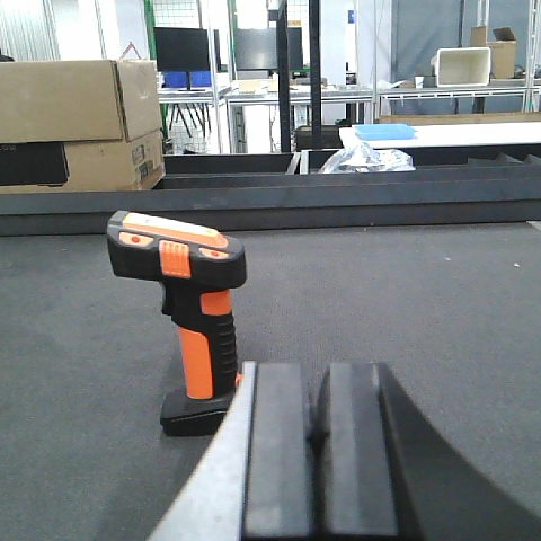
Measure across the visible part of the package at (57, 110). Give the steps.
Physical size ≈ 13.0 cm
Edge pixels: (56, 61), (58, 141)
Size in the image = sqrt((58 - 56)^2 + (141 - 61)^2) = 80 px
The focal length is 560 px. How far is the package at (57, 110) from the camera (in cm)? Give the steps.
Distance from the camera = focal length * physical size / size in the image = 560 * 13.0 / 80 = 91.0 cm
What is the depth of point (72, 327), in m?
0.657
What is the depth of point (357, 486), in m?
0.083
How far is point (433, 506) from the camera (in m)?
0.073
